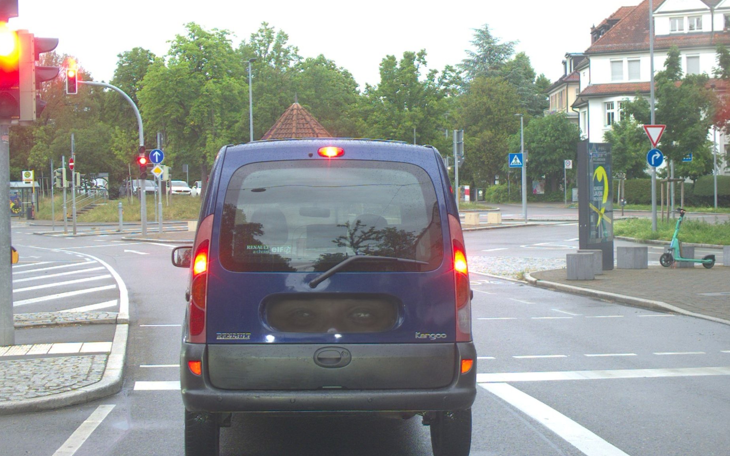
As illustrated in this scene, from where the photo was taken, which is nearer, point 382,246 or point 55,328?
point 382,246

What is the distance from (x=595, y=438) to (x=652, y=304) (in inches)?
406

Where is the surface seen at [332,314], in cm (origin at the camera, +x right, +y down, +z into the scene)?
(-17, 45, 702)

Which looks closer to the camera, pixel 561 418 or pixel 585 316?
pixel 561 418

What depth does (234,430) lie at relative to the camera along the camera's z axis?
7554 mm

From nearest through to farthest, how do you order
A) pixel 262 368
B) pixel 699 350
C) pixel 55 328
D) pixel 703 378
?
pixel 262 368 < pixel 703 378 < pixel 699 350 < pixel 55 328

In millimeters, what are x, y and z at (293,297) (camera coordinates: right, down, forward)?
(-373, 360, 7010)

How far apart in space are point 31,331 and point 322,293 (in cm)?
926

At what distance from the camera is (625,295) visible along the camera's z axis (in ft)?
64.9

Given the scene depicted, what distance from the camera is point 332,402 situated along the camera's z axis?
702 cm

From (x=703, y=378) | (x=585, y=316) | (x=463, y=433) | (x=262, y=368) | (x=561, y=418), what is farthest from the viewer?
(x=585, y=316)

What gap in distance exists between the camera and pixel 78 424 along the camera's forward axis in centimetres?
913

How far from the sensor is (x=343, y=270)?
7112 mm

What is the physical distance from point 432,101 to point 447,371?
7208 centimetres

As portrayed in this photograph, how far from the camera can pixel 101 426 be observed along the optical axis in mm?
9094

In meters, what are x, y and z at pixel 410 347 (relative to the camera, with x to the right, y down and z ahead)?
(0.24, 0.62, 7.07)

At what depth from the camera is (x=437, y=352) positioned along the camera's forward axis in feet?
23.2

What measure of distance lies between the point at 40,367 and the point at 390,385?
207 inches

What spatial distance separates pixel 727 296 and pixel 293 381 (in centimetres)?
1317

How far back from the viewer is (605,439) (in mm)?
8686

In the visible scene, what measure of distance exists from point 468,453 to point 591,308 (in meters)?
11.8

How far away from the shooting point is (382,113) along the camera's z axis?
78503 millimetres

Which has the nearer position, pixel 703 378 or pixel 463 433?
pixel 463 433
